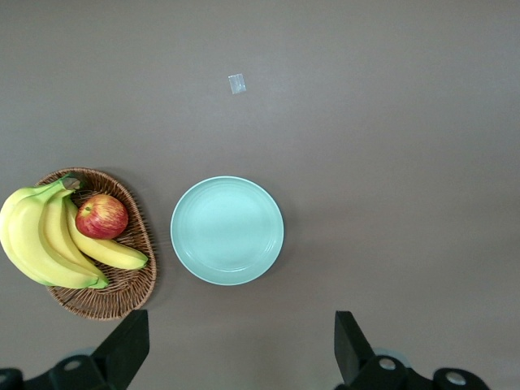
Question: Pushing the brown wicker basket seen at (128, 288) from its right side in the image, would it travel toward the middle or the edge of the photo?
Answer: the edge

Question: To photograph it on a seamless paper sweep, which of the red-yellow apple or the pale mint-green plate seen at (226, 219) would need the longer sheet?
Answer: the pale mint-green plate

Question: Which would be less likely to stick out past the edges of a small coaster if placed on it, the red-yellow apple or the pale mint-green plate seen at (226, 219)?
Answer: the red-yellow apple

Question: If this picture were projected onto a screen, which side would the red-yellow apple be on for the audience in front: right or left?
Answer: left

